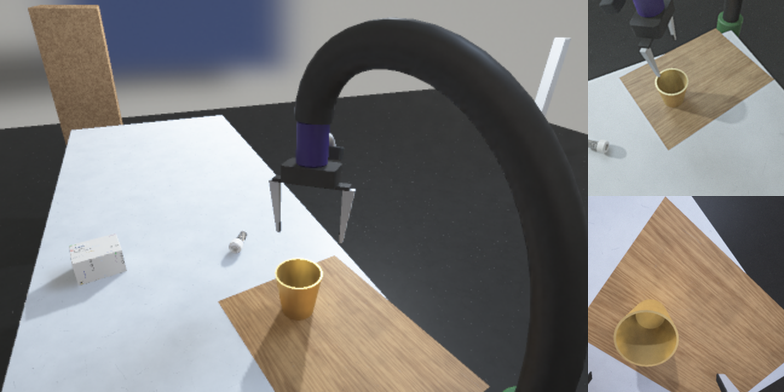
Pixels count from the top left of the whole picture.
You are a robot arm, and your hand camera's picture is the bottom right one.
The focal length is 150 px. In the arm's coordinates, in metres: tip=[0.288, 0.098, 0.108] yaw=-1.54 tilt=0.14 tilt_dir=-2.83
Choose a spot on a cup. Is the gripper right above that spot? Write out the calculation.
Cup: pixel (646, 335)
Going straight down, the gripper lands at: (657, 309)
Offset right in the picture ~ -0.020 m
Offset up in the picture ~ -0.039 m
Picture right, in the arm's axes = (cos(yaw), sin(yaw)) = (cos(-1.54), sin(-1.54)) = (0.031, -1.000)
Picture up, in the arm's axes = (-sin(yaw), cos(yaw)) = (1.000, 0.031)
Move = offset right * picture right + offset up * picture up = -0.020 * (0.031, -1.000) + (-0.039) * (1.000, 0.031) = (-0.040, 0.019) m
New position = tip + move = (0.288, 0.098) + (-0.040, 0.019) = (0.248, 0.117) m
Distance to move = sqrt((-0.040)**2 + 0.019**2) = 0.044 m
Lined up (within 0.02 m)? 0.044 >= 0.02, so no
